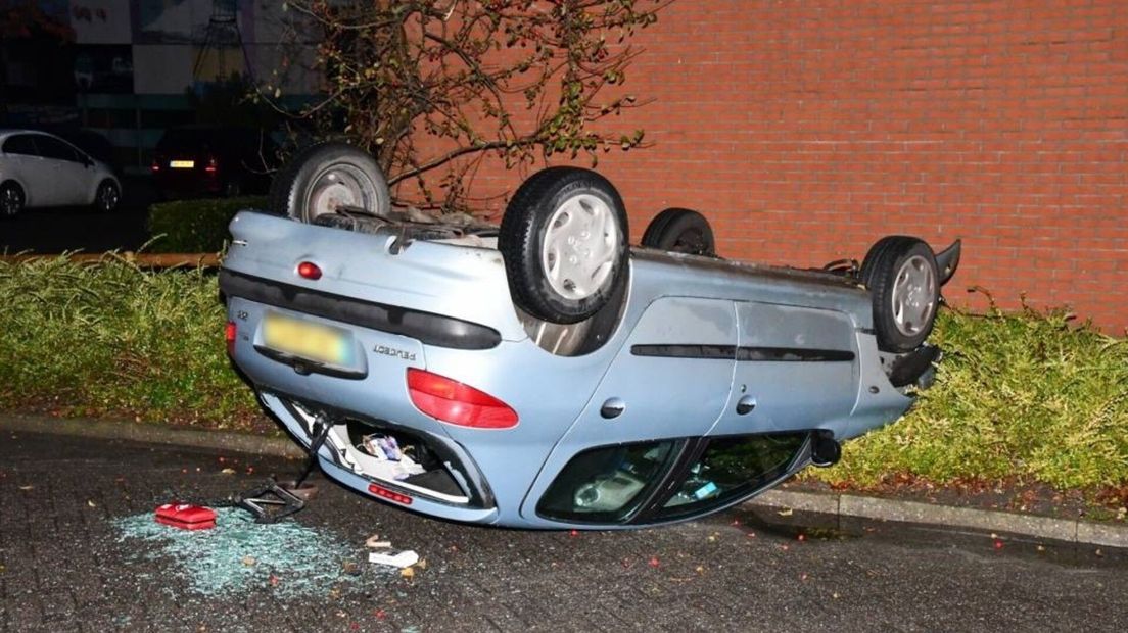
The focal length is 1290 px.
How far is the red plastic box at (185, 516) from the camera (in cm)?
601.2
